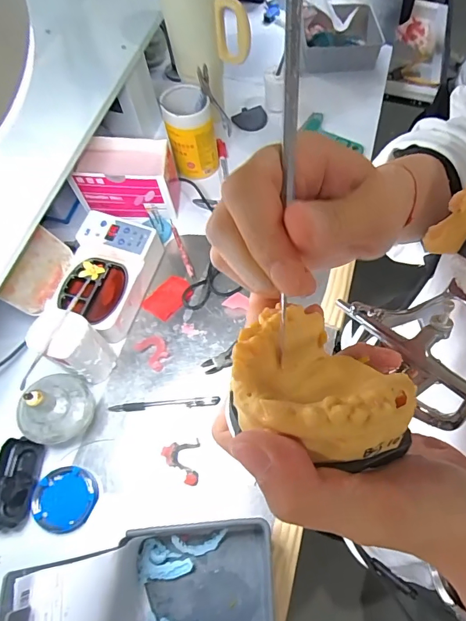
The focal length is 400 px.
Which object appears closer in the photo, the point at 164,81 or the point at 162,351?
the point at 162,351

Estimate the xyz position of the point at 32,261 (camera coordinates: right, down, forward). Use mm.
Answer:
(-282, -65, 656)

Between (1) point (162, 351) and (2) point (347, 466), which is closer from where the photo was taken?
(2) point (347, 466)

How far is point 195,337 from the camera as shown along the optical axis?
0.661m

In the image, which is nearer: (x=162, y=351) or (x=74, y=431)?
(x=74, y=431)

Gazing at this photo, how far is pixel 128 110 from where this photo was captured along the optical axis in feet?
2.626

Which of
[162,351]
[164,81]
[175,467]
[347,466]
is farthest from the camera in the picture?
[164,81]

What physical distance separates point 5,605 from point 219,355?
0.375 m

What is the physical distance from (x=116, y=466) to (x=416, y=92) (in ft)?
3.762

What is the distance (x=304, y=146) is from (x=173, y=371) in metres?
0.511

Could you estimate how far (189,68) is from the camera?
0.791 metres

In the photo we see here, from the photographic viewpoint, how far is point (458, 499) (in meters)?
0.131

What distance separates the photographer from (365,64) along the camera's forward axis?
0.902 m

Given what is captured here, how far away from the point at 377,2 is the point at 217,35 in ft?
1.931

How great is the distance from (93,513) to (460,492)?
53.9 centimetres

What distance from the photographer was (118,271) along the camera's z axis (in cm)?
67.5

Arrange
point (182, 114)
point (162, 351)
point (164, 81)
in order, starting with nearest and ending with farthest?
1. point (162, 351)
2. point (182, 114)
3. point (164, 81)

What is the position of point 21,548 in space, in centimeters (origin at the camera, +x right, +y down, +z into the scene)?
(-26.1, 31.0, 55.0)

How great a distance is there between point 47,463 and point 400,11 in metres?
1.296

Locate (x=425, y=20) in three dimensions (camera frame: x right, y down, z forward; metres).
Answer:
(0.614, -0.894, 1.233)

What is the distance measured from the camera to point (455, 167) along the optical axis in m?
0.287

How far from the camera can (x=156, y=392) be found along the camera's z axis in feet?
2.035

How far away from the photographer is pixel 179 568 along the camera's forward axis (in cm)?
50.3
